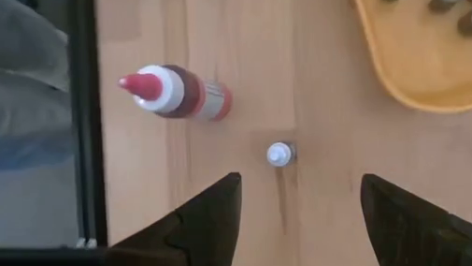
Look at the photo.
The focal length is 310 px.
Input: Which direction, right or left, gets the red-tipped bottle at (179, 92) over to the tiny white-capped bottle at (280, 154)?
Output: right
Input: is the red-tipped bottle at (179, 92) down or up from the tiny white-capped bottle at (280, 154) in the photo? one word answer
Output: up
Input: Picture the gripper moving 5 cm forward the way it points: would its fingertips end up short of the red-tipped bottle at (179, 92)?
Output: Yes.
